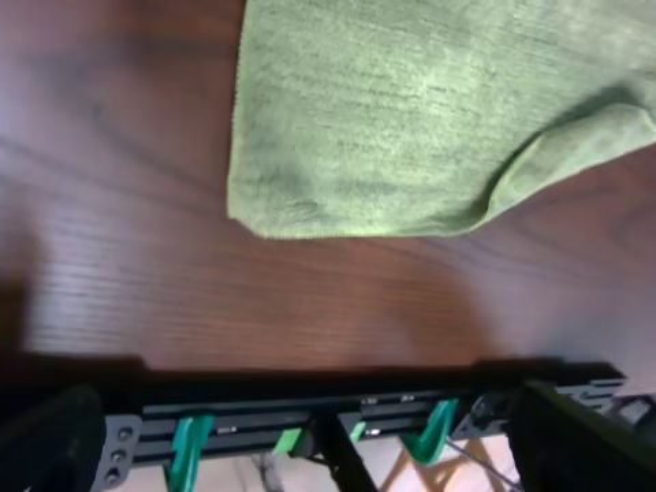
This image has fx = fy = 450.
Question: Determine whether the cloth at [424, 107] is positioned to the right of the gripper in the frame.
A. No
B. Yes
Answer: B

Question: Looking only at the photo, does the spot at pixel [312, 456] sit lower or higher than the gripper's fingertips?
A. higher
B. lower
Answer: B

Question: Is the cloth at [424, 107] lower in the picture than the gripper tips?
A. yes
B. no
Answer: B

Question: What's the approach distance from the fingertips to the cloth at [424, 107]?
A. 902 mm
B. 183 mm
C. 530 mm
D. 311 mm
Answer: B

